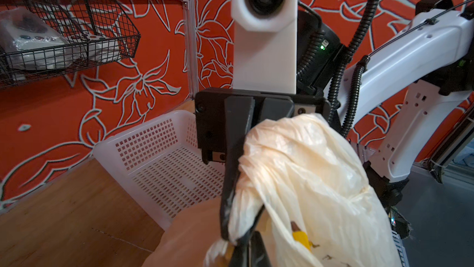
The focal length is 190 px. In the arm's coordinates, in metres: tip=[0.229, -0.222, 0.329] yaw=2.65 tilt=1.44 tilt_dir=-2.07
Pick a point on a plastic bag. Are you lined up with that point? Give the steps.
Plastic bag: pixel (49, 55)
Where the gripper would land if lowered vertically: (247, 240)
Offset right in the picture ≈ -0.321 m
Offset up in the picture ≈ 0.265 m
Picture right, in the arm's axes = (cos(yaw), sin(yaw)) = (cos(2.65), sin(2.65)) = (-0.882, 0.472)
Picture up, in the arm's axes = (-sin(yaw), cos(yaw)) = (-0.472, -0.882)
Move = offset right × picture right + offset up × picture up = -0.321 × (-0.882, 0.472) + 0.265 × (-0.472, -0.882) = (0.158, -0.385) m
Goal = tip + move = (0.229, -0.222) + (0.158, -0.385) = (0.387, -0.607) m
Length of the move = √(0.158² + (-0.385)²) = 0.416 m
Lined up (within 0.02 m)? 0.416 ≥ 0.02, so no
